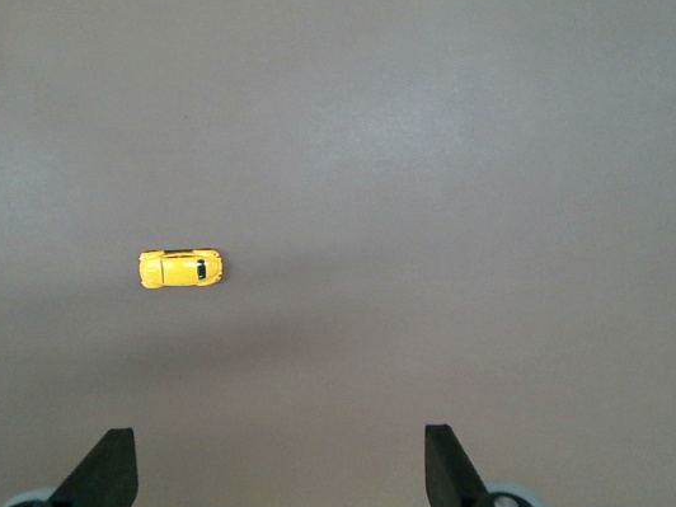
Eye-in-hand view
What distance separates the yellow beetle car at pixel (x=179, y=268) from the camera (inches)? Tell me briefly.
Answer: Looking through the camera, the yellow beetle car at pixel (x=179, y=268) is about 23.7 in away.
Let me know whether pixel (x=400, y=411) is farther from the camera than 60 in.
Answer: no
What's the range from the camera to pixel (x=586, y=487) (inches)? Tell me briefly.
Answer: From the lens, pixel (x=586, y=487) is about 26.9 in away.
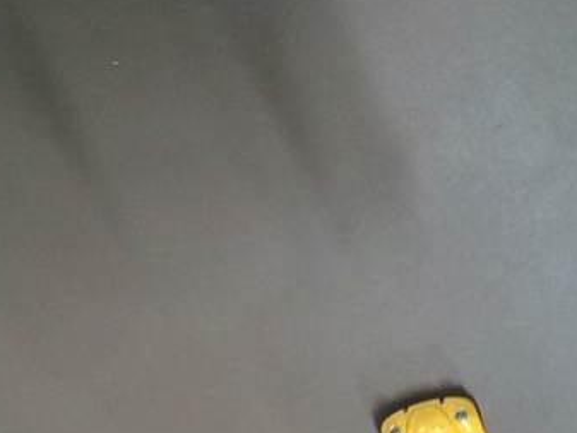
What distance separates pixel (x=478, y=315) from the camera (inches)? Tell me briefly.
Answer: Looking through the camera, pixel (x=478, y=315) is about 11.3 in away.
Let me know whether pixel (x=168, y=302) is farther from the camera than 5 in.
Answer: yes
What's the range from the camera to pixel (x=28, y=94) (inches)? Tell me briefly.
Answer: From the lens, pixel (x=28, y=94) is about 11.1 in away.
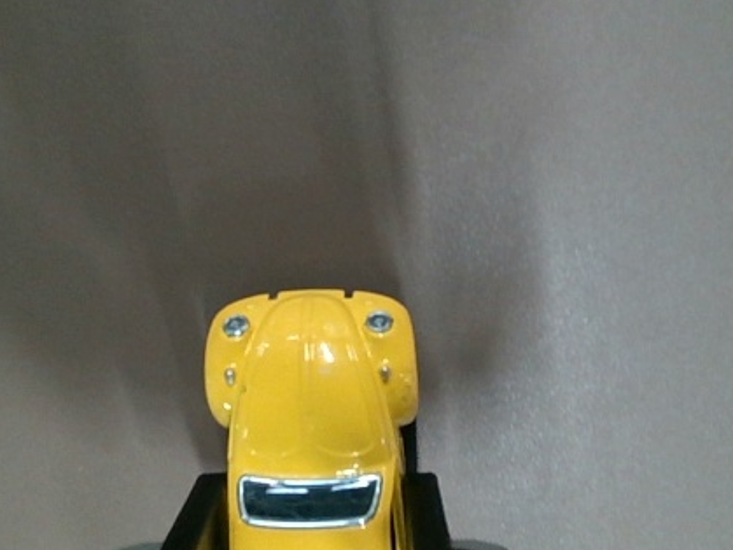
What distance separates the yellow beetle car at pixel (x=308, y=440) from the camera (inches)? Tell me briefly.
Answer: Looking through the camera, the yellow beetle car at pixel (x=308, y=440) is about 5.3 in away.
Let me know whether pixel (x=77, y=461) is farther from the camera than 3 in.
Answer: yes
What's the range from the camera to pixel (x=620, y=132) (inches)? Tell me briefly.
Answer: From the lens, pixel (x=620, y=132) is about 5.6 in away.
